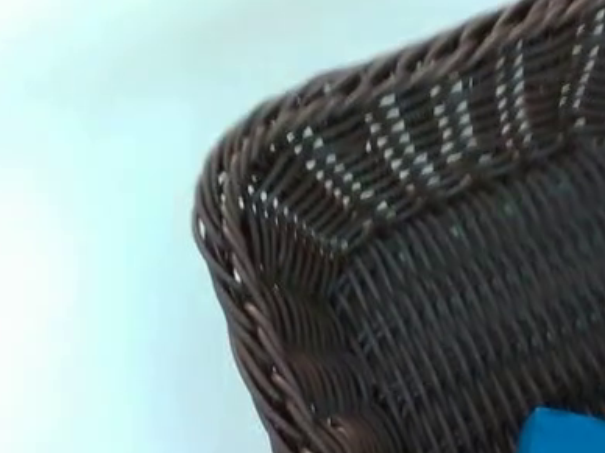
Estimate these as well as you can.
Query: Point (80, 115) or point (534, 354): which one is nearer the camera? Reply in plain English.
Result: Point (534, 354), it seems.
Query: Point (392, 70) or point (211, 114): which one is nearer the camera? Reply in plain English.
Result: Point (392, 70), it seems.
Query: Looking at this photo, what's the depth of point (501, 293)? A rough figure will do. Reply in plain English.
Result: 13 inches.
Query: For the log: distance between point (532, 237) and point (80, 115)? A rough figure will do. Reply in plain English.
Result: I'd say 7 inches.
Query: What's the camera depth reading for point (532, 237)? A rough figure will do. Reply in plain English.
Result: 13 inches from the camera.
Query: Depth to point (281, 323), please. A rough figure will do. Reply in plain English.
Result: Somewhere near 12 inches.
